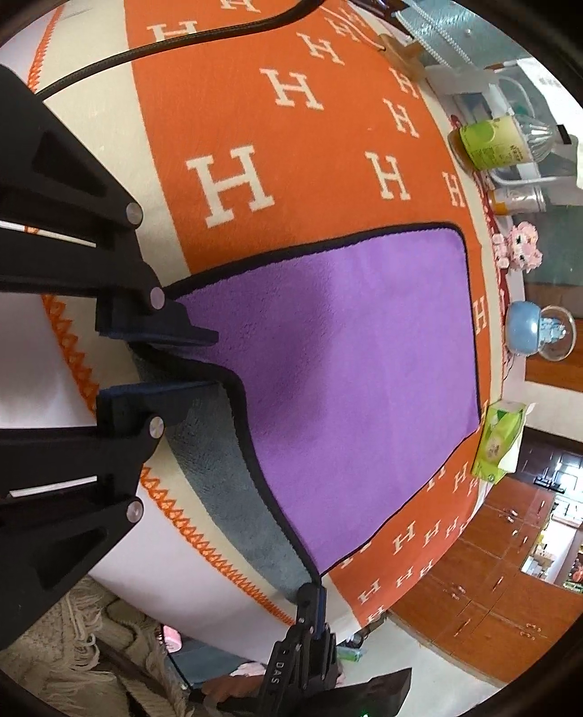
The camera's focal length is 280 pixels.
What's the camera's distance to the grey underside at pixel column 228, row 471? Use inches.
5.6 inches

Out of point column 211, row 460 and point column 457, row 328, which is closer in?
point column 211, row 460

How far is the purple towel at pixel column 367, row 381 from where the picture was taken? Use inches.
7.8 inches

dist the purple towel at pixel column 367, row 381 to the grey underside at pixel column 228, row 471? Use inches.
4.6 inches

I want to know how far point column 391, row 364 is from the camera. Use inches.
8.2 inches

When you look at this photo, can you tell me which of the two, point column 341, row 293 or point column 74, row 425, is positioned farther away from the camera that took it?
point column 341, row 293

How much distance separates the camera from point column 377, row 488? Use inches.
9.0 inches

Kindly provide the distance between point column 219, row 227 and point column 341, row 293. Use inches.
3.5 inches

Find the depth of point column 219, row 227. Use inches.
5.4 inches

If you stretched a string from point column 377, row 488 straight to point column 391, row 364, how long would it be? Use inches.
4.7 inches

